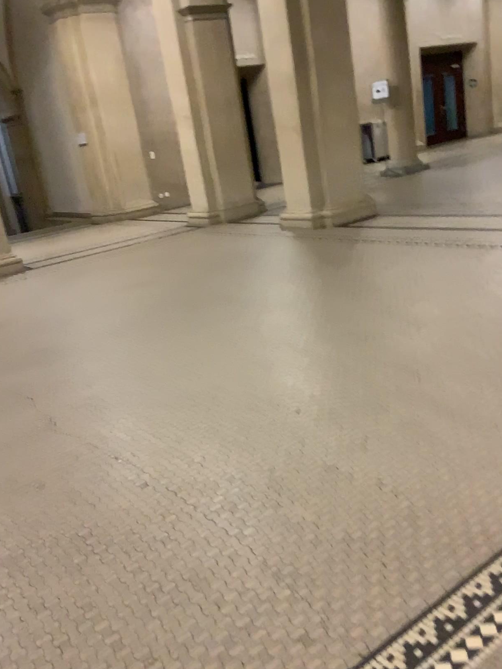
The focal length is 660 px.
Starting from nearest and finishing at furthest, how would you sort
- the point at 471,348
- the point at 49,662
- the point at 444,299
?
1. the point at 49,662
2. the point at 471,348
3. the point at 444,299

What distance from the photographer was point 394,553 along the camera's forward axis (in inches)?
82.9

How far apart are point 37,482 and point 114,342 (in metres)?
1.99

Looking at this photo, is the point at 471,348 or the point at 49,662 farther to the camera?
the point at 471,348

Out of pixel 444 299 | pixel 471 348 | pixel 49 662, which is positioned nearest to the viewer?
pixel 49 662

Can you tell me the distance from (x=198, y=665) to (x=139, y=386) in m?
2.31

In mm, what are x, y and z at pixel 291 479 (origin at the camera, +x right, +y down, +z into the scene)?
(167, 589, 2664)

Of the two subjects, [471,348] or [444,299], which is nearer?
[471,348]

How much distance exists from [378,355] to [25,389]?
2.27 meters

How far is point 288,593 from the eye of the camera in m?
2.01

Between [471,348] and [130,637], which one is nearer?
[130,637]

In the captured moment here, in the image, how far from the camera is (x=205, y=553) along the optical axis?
7.49 ft

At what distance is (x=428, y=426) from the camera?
2894mm

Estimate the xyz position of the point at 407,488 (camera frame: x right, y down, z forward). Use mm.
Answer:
(586, 580, 2455)

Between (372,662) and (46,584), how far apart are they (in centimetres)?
117

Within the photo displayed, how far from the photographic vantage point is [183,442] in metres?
3.16

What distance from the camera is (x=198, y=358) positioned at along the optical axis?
4280 millimetres

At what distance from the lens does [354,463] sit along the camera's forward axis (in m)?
2.70

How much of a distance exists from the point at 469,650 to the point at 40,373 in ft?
11.5

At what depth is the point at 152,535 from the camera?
2.44 metres

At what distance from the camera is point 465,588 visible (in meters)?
1.91

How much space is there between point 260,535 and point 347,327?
2.27m

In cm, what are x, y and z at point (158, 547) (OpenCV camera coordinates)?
(-33, 77, 236)
